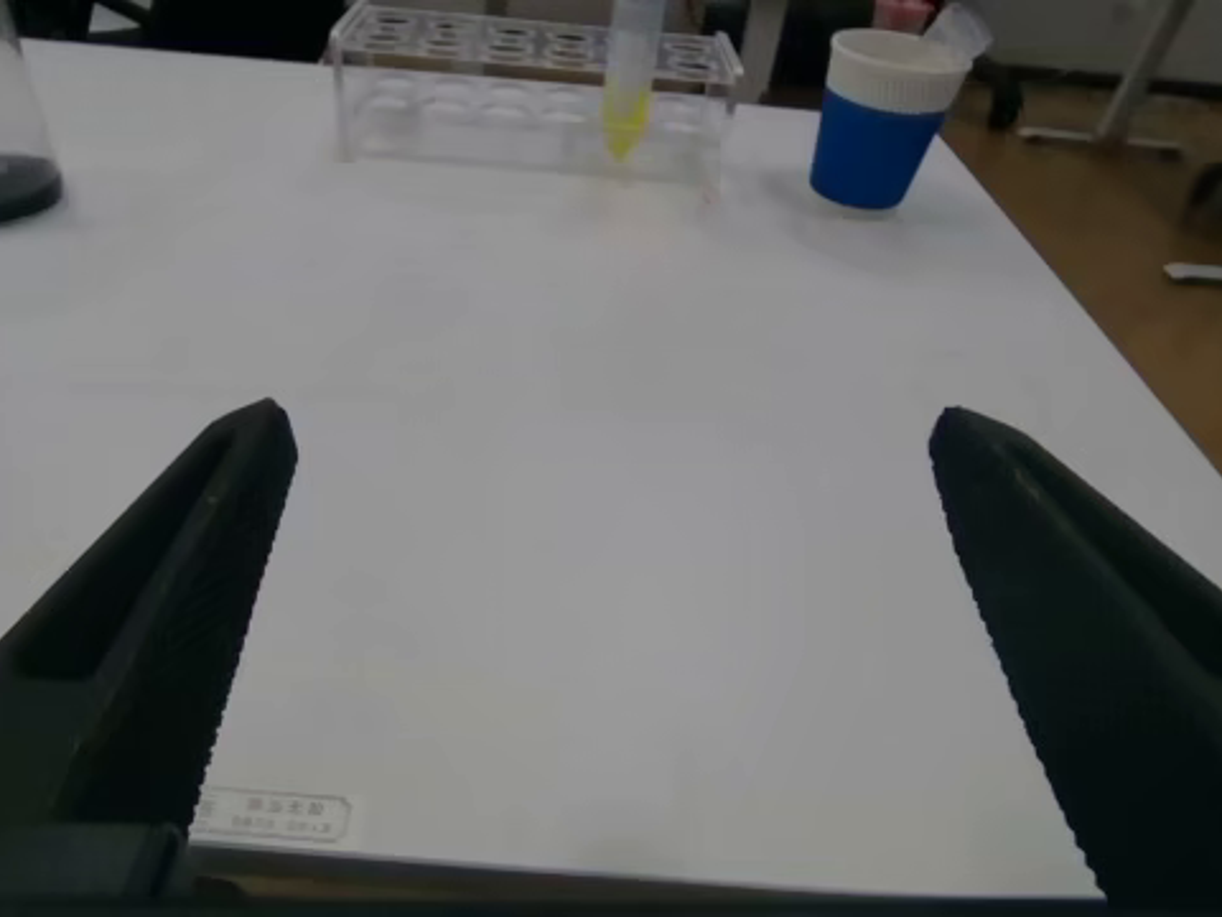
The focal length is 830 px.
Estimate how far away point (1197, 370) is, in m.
1.763
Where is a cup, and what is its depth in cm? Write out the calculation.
Position in the image: (899, 72)
Endpoints: (824, 111), (937, 130)
Size in the image = √((937 - 824)² + (130 - 111)²) = 115 px
Real size ≈ 6.3 cm
Depth = focal length × real size / size in the image = 830 × 6.3 / 115 = 45.5 cm
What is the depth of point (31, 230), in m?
0.430
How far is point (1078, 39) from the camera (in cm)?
313.3
